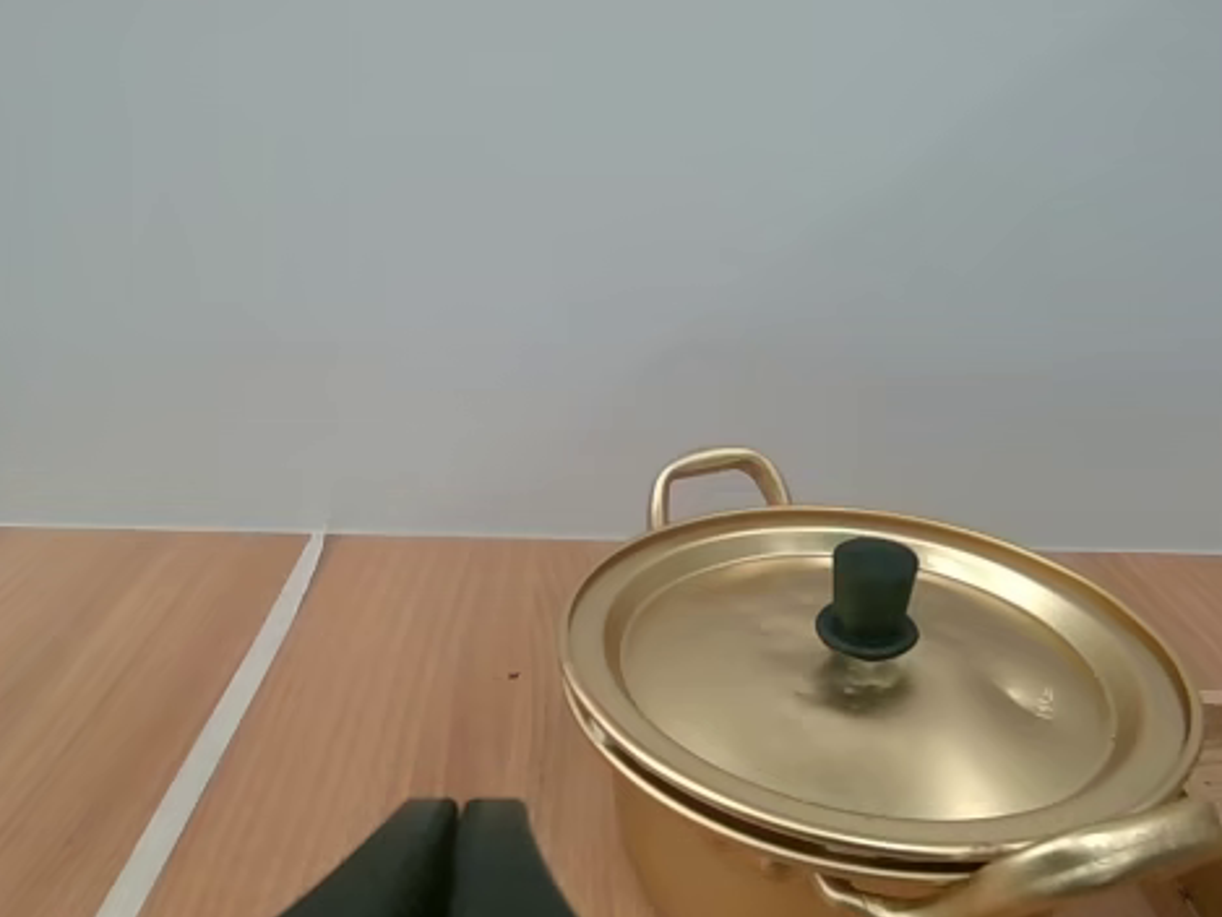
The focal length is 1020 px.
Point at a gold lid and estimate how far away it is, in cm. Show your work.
Location: (1035, 717)
Opposite edges: (586, 579), (1175, 789)
Apparent size = √((1175 - 586)² + (789 - 579)²) = 625 px
Actual size ≈ 16.6 cm
Distance = focal length × actual size / apparent size = 1020 × 16.6 / 625 = 27.1 cm
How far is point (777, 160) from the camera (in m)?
0.41
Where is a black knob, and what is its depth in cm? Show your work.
Location: (874, 569)
Opposite edges: (867, 537), (867, 660)
Apparent size = 660 - 537 = 123 px
Actual size ≈ 3.3 cm
Distance = focal length × actual size / apparent size = 1020 × 3.3 / 123 = 27.4 cm
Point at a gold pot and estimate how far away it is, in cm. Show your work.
Location: (874, 775)
Opposite edges: (564, 646), (1184, 869)
Apparent size = √((1184 - 564)² + (869 - 646)²) = 659 px
Actual size ≈ 15.6 cm
Distance = focal length × actual size / apparent size = 1020 × 15.6 / 659 = 24.1 cm
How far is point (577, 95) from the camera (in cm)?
39.6
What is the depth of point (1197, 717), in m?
0.25
